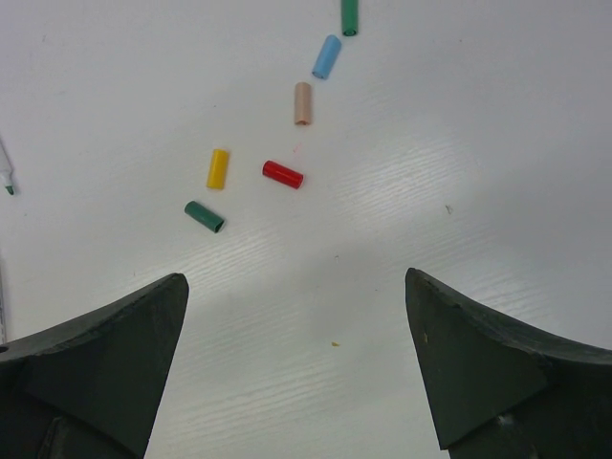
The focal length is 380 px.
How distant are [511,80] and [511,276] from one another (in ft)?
0.47

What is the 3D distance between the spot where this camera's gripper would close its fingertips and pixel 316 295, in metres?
0.14

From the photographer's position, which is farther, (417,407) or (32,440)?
(417,407)

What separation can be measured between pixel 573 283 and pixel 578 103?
130mm

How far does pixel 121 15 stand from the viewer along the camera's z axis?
0.31 m

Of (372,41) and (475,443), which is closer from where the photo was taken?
(475,443)

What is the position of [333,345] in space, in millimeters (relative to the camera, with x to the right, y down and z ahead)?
(19, 85, 284)

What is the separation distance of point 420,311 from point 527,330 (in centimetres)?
4.5

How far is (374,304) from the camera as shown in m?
0.28

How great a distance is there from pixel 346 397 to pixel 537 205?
0.653 ft

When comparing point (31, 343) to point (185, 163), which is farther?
point (185, 163)

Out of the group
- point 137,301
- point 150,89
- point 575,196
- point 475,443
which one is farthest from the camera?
point 150,89

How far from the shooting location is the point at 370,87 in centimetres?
28.6

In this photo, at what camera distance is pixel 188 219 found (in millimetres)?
299

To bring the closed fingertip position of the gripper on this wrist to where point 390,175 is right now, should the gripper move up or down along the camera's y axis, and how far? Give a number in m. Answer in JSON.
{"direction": "up", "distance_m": 0.062}

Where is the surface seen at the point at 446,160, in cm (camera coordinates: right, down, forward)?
(10.2, -5.3, 27.9)

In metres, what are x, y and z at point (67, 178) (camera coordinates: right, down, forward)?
(-0.200, -0.045, 0.311)

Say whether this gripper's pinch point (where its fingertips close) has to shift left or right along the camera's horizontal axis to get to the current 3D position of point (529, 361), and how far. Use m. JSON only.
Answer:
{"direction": "right", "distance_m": 0.044}

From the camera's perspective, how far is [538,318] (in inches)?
10.57

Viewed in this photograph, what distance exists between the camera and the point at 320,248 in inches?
11.30

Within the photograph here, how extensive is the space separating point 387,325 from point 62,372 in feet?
0.78

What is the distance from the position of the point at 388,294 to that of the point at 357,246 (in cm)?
4.2

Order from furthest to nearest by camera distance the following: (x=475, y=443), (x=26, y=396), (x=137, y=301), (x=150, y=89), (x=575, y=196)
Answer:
(x=150, y=89), (x=575, y=196), (x=137, y=301), (x=475, y=443), (x=26, y=396)

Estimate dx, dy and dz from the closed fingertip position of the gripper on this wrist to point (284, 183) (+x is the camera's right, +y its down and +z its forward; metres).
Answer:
(-0.012, -0.056, 0.138)

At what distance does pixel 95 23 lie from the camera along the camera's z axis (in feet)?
1.02

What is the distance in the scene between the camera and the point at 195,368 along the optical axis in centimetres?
29.6

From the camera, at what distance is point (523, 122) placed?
0.27 m
